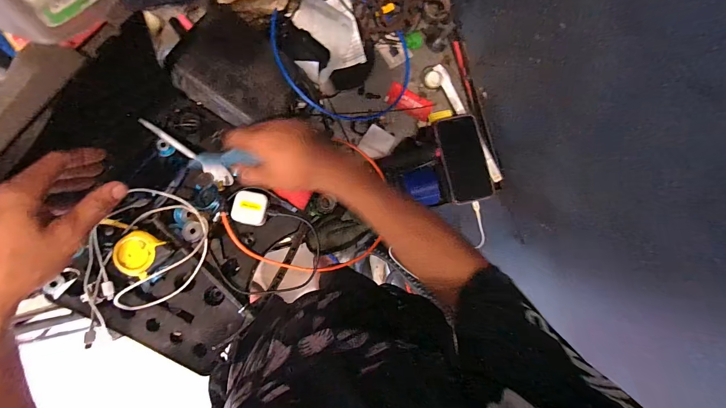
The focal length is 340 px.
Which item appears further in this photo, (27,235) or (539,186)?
(539,186)

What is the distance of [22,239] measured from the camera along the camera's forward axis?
0.260m

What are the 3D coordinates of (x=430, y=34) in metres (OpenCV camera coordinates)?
(0.122, -0.309, 0.610)

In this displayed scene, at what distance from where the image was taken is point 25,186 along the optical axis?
0.267 meters

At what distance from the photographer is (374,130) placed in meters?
0.577

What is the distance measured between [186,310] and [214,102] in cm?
29.3

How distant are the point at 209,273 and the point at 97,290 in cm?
14.4

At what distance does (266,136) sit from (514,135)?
1.327 feet

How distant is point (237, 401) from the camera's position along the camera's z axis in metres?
0.371

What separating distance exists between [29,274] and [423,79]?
582mm

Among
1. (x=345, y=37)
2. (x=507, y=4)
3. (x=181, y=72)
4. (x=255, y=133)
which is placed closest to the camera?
(x=255, y=133)

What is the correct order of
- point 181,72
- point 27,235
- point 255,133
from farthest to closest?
point 181,72, point 255,133, point 27,235

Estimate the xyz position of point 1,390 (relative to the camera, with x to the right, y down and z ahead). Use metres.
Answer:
(-0.291, 0.151, 0.271)

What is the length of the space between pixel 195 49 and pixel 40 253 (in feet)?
0.964

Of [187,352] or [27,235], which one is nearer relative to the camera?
[27,235]

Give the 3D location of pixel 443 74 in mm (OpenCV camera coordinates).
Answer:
(146, -233, 605)

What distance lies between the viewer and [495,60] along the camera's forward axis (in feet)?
1.821

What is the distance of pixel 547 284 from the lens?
540 millimetres

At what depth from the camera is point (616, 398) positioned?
0.247 m

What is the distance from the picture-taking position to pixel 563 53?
43.3cm

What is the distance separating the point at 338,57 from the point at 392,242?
1.140 ft

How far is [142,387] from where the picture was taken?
1.384 meters

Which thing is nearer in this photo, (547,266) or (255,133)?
(255,133)
